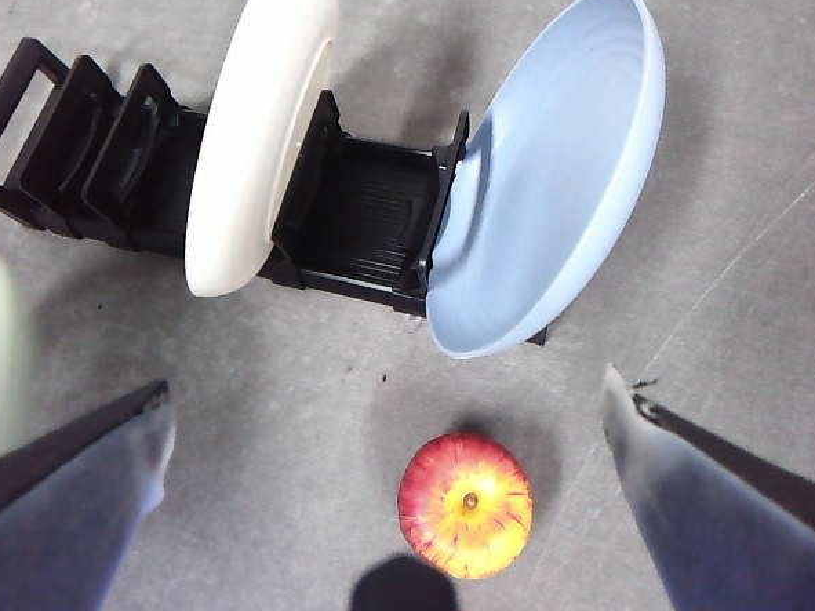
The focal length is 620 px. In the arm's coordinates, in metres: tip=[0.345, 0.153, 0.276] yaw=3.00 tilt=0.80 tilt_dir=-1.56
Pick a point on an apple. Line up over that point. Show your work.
Apple: pixel (465, 502)
Where the gripper would land: (449, 488)
Offset right in the image ≈ 0.008 m
Offset up in the image ≈ -0.006 m
Image right, in the arm's axes = (cos(yaw), sin(yaw)) = (cos(3.00), sin(3.00)) = (-0.990, 0.141)
Image up, in the arm's axes = (-sin(yaw), cos(yaw)) = (-0.141, -0.990)
Move = offset right × image right + offset up × image up = 0.008 × (-0.990, 0.141) + (-0.006) × (-0.141, -0.990) = (-0.007, 0.007) m
Target = tip + move = (0.345, 0.153) + (-0.007, 0.007) = (0.338, 0.160) m
Length of the move = √((-0.007)² + 0.007²) = 0.010 m
Already lined up (within 0.02 m)? 0.010 < 0.02, so yes
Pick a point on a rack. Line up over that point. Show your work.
Rack: pixel (356, 219)
Where the gripper would land: (449, 488)
Offset right in the image ≈ -0.062 m
Offset up in the image ≈ 0.183 m
Image right, in the arm's axes = (cos(yaw), sin(yaw)) = (cos(3.00), sin(3.00)) = (-0.990, 0.141)
Image up, in the arm's axes = (-sin(yaw), cos(yaw)) = (-0.141, -0.990)
Move = offset right × image right + offset up × image up = -0.062 × (-0.990, 0.141) + 0.183 × (-0.141, -0.990) = (0.036, -0.190) m
Target = tip + move = (0.345, 0.153) + (0.036, -0.190) = (0.381, -0.037) m
Length of the move = √(0.036² + (-0.190)²) = 0.193 m
Already lined up (within 0.02 m)? 0.193 ≥ 0.02, so no
